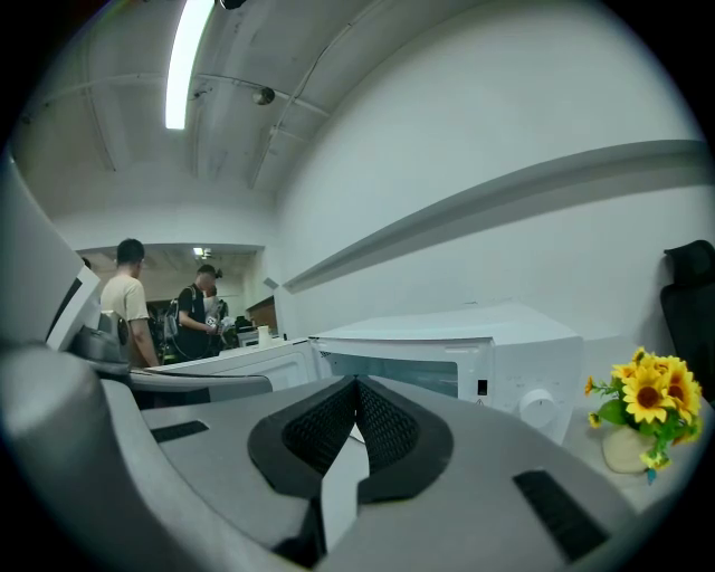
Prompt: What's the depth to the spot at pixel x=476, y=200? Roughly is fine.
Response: 70 centimetres

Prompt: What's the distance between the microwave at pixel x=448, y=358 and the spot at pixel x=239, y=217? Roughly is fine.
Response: 293 centimetres

